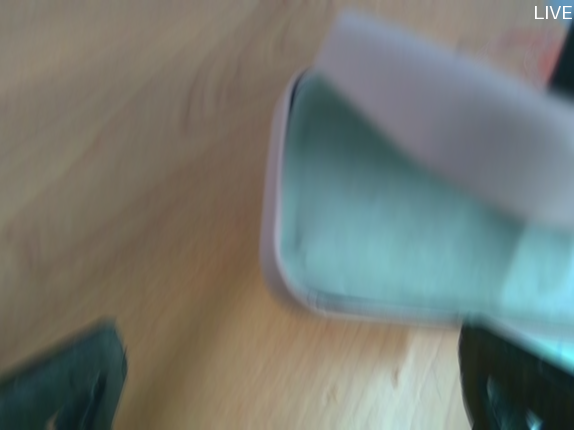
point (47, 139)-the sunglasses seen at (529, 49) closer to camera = point (47, 139)
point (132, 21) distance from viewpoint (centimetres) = 19.1
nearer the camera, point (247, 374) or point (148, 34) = point (247, 374)
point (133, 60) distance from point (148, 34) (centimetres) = 2.3
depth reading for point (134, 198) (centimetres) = 15.1
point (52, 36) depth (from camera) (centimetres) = 16.8
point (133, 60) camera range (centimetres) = 18.1
